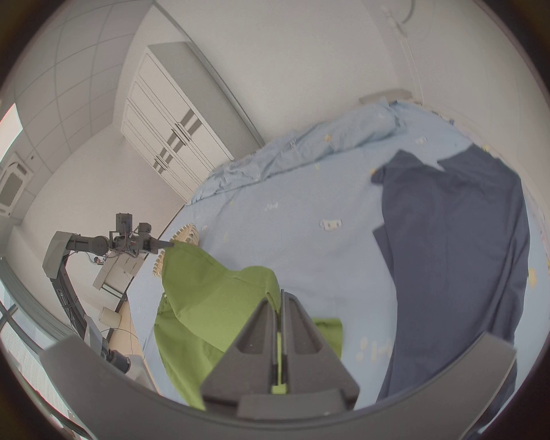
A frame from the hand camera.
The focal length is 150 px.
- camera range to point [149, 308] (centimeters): 48
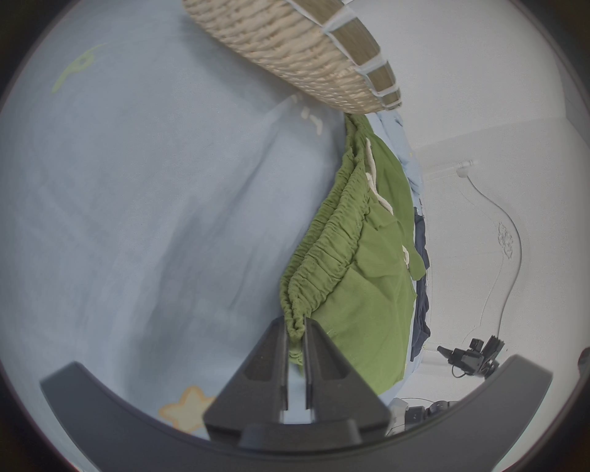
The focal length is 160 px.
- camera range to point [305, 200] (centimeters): 12
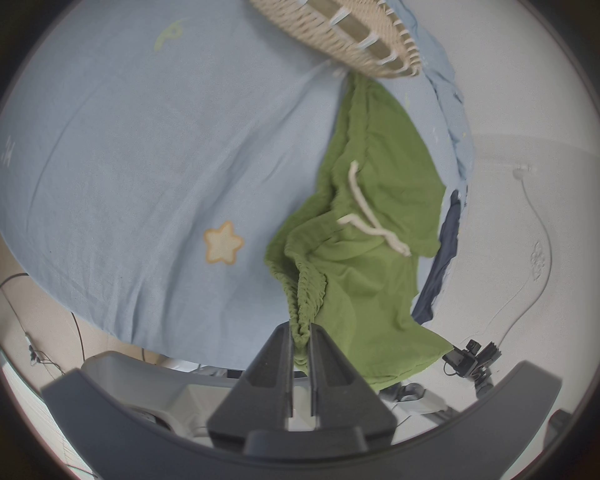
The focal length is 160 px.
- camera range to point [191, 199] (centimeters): 11
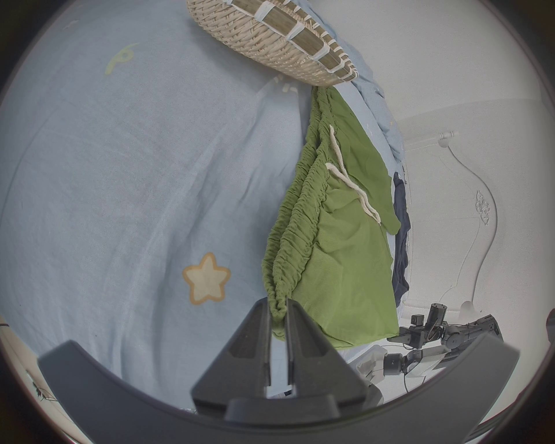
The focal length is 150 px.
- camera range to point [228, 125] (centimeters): 12
